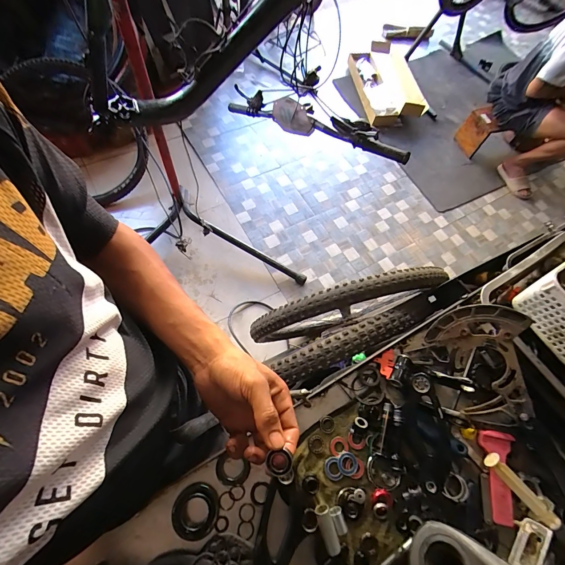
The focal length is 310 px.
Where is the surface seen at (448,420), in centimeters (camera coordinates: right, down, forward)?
(24.4, 20.3, 45.0)

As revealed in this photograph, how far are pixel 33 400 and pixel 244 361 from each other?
0.18 metres

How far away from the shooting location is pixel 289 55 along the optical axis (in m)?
1.84

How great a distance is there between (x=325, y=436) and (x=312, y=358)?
27.3cm

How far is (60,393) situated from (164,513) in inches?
11.26

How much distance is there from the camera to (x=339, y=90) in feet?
7.08

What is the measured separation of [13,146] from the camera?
0.22 metres

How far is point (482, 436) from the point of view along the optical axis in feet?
1.55

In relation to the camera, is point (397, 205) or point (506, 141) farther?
point (506, 141)

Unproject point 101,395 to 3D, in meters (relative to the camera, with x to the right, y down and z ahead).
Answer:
(-0.159, 0.099, 0.267)

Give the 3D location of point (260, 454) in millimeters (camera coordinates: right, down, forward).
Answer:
(-23, 180, 320)

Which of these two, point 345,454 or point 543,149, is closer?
point 345,454

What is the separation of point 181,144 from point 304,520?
1619 mm

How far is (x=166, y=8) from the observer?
160.7 centimetres

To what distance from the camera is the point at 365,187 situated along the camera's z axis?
5.880 feet

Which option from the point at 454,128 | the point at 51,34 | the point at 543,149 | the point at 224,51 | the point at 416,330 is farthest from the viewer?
the point at 454,128

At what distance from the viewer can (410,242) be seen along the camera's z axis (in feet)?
5.40

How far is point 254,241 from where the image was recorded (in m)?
1.60

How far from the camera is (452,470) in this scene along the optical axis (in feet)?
1.52

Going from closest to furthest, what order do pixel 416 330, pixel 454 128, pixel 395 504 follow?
pixel 395 504
pixel 416 330
pixel 454 128

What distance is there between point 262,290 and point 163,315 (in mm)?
1093

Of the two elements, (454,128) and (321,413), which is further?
(454,128)

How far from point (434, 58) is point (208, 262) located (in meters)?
2.23
